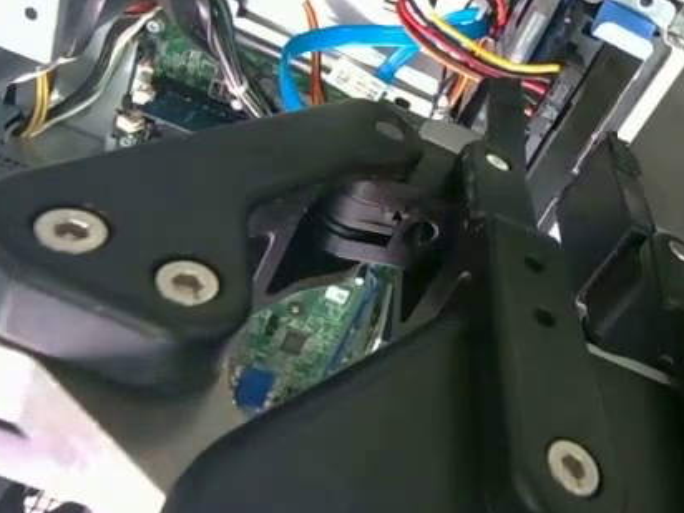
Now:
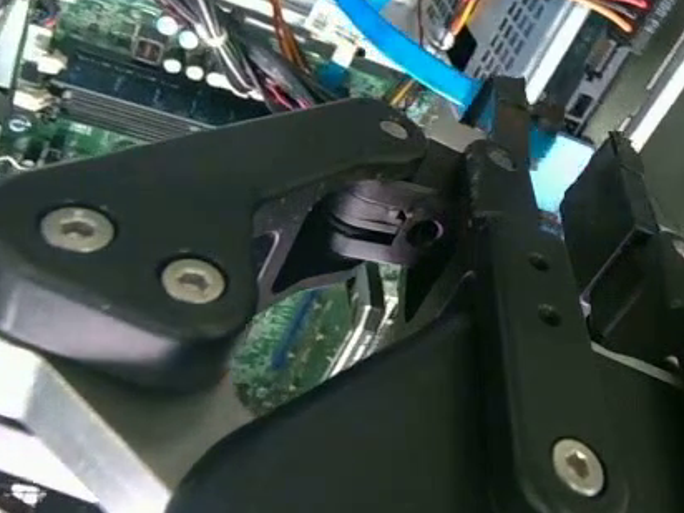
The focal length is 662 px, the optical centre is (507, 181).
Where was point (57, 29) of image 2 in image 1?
[156, 67]
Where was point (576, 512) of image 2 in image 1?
on the gripper
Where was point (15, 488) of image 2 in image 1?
hidden
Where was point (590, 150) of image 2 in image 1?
hidden
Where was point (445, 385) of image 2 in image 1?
on the gripper
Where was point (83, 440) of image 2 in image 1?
on the gripper
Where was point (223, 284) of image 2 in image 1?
on the gripper
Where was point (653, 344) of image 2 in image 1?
on the gripper
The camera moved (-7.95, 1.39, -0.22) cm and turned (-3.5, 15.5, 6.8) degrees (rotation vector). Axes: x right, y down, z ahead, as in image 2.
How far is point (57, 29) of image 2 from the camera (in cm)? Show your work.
Same point in image 1: (156, 67)
Lens distortion: too large to triangulate
Estimated depth ≈ 27.0 cm
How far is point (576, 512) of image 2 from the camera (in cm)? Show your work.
Same point in image 1: it moves with the camera, so can't triangulate
Estimated depth ≈ 5.8 cm
